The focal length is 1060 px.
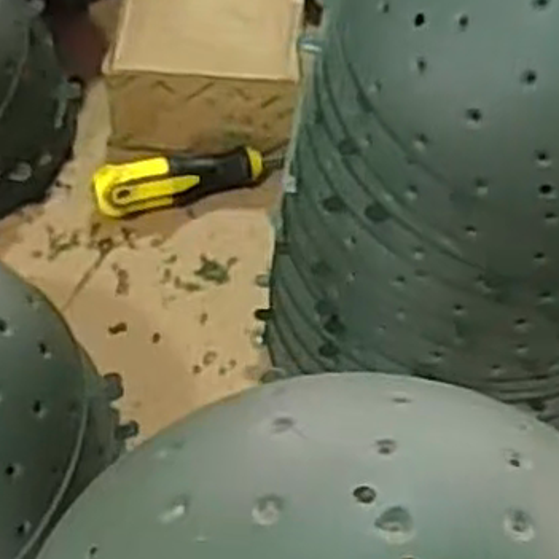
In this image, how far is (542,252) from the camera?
0.437 m

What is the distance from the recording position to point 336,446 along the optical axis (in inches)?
9.79

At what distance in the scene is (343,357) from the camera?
0.558m

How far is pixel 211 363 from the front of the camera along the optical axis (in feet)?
2.075

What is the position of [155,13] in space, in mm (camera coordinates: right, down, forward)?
(-80, -169, 712)

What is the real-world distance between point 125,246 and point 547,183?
34.2cm

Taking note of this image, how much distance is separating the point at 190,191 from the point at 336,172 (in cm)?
23.0

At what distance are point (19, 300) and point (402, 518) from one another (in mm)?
286

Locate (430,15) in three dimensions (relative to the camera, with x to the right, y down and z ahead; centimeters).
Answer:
(5.6, -9.7, 41.3)

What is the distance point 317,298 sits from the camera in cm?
54.2

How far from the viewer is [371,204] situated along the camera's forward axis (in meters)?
0.468

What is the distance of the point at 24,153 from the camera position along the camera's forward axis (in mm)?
691

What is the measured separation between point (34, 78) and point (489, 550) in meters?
0.535

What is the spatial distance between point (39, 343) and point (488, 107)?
0.212 metres

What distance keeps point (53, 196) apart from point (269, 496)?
1.664ft

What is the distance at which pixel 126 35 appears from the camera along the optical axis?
0.705 metres

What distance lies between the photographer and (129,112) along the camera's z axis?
2.325ft

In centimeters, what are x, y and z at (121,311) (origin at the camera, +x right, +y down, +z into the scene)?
(-9.7, 2.0, 65.7)
